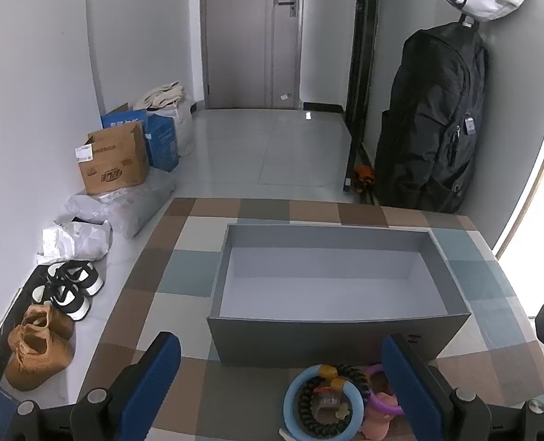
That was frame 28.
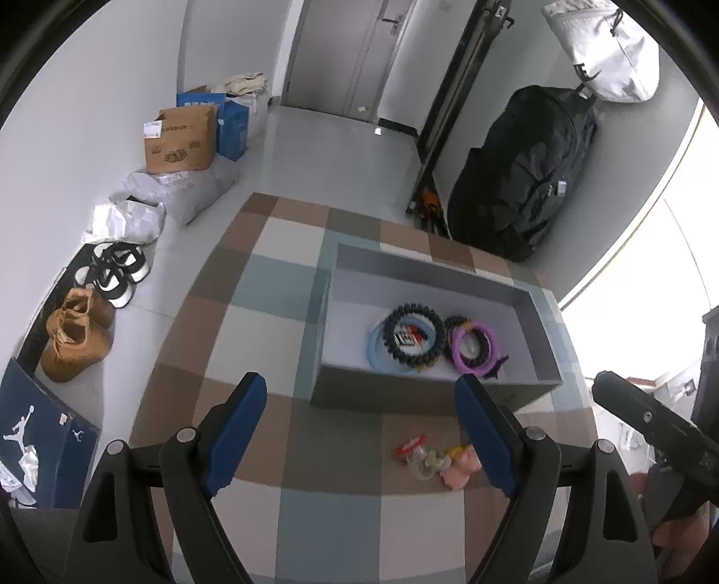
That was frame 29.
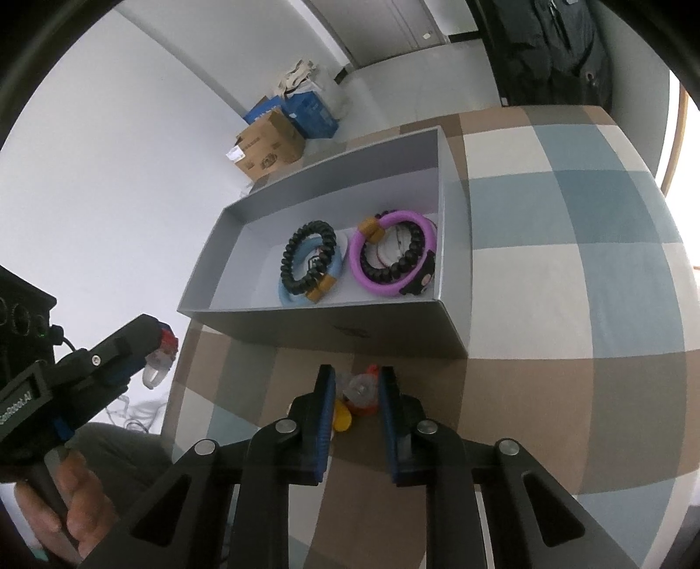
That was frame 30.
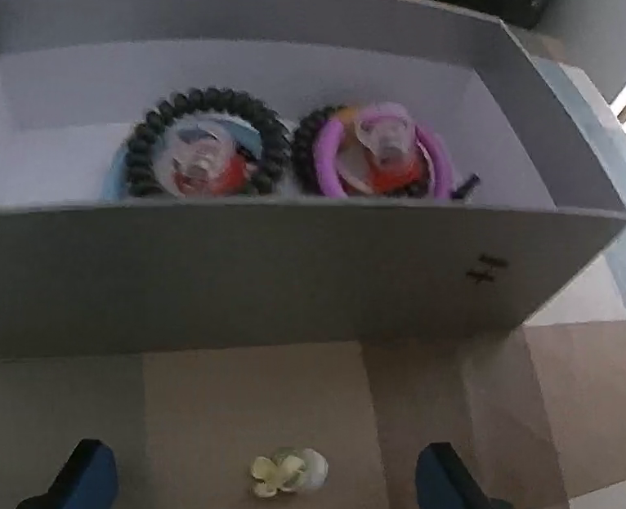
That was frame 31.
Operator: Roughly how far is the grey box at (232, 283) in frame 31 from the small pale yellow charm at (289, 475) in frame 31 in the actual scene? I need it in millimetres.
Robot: 51 mm
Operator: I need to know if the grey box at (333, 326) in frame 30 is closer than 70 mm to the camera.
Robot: no
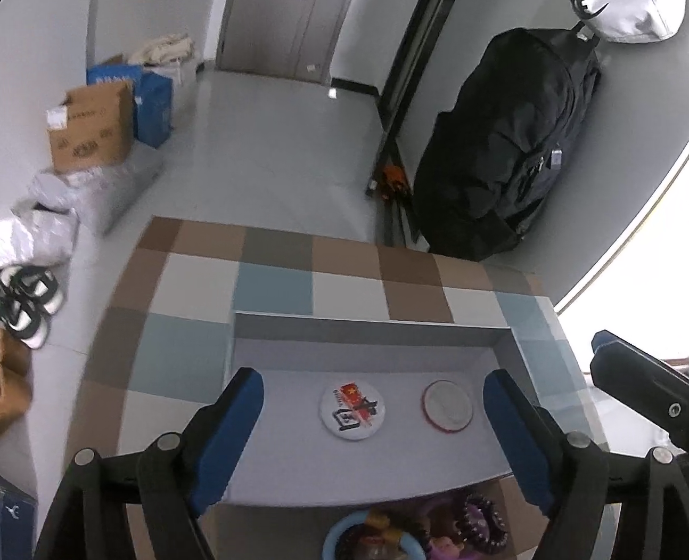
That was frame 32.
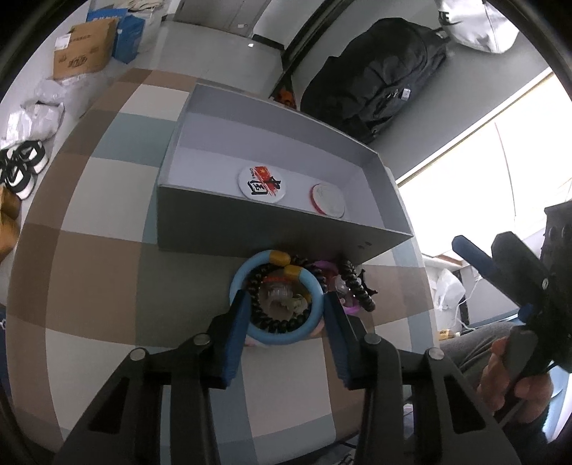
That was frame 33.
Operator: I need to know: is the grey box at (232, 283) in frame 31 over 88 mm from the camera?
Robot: yes
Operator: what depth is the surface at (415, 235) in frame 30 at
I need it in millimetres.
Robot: 150 mm
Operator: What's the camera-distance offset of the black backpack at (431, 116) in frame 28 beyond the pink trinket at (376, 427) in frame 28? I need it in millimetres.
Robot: 291 mm
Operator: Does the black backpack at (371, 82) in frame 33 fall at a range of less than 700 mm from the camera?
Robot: yes
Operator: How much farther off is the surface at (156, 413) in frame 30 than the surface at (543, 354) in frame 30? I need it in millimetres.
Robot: 669 mm
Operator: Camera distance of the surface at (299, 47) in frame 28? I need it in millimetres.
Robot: 2055 mm
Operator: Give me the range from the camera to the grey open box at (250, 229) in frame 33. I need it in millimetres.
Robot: 113 mm
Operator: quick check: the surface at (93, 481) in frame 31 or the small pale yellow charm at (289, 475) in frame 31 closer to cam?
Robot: the surface at (93, 481) in frame 31
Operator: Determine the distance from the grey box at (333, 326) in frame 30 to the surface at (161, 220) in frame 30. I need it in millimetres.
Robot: 1042 mm
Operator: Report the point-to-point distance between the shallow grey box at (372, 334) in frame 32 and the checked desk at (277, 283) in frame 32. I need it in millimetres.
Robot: 107 mm
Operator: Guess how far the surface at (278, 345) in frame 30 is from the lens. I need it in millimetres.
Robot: 180 mm
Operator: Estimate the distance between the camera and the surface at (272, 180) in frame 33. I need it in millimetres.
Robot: 183 mm
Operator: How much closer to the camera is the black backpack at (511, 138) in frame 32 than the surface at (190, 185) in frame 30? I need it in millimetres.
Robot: 472 mm
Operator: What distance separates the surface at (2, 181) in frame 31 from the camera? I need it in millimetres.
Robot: 146 mm
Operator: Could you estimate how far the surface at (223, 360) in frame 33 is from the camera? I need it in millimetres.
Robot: 68 mm
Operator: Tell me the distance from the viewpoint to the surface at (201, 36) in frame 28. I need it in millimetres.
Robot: 2003 mm
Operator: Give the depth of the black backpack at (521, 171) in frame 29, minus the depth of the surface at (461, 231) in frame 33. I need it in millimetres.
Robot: -343 mm
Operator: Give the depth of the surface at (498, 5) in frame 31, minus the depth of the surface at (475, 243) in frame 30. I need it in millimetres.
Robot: 280 mm
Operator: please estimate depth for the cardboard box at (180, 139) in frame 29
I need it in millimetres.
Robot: 683 mm
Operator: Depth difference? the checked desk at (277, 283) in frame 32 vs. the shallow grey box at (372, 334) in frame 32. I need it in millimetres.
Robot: 75 mm
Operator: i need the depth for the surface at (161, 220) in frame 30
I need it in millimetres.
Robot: 783 mm
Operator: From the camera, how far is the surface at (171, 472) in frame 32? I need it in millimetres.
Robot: 59 mm
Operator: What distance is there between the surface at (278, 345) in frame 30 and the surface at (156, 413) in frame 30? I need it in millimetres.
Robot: 1011 mm
